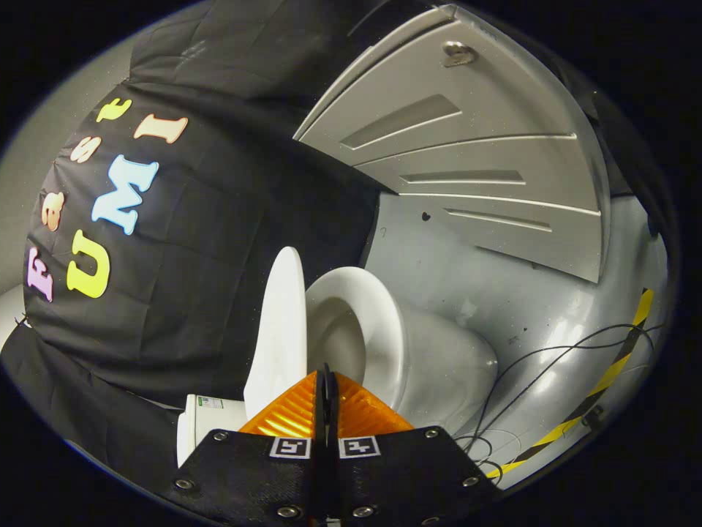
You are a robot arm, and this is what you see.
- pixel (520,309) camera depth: 49.8cm
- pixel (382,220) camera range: 118.1cm
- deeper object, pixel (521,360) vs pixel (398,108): Pixel (521,360)
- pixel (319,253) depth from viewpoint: 109.8cm
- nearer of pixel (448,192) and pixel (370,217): Pixel (448,192)
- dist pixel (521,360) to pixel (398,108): 62.9cm
